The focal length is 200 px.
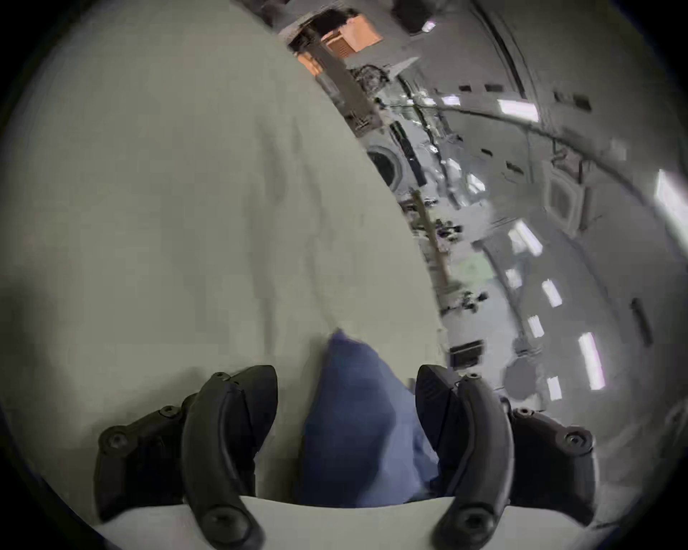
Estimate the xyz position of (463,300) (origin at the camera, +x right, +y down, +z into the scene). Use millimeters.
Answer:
(2534, 524, 3876)

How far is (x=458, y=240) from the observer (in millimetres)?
6656

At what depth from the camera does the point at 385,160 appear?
139.0 centimetres

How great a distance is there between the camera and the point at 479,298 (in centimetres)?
380.2

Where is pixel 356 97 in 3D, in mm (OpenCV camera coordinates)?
(89, -1293, 1109)

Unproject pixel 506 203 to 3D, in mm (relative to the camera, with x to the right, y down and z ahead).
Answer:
(5703, -2551, 5394)

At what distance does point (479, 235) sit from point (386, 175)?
6713 mm

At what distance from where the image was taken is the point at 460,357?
5.158m

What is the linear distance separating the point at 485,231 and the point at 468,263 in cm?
229.2

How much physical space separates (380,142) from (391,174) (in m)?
0.286

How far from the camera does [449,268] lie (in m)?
5.343

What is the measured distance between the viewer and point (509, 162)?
5.618 meters

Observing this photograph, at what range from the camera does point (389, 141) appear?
4.136 ft

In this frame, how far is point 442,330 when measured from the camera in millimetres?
859

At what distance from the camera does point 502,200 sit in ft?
18.160
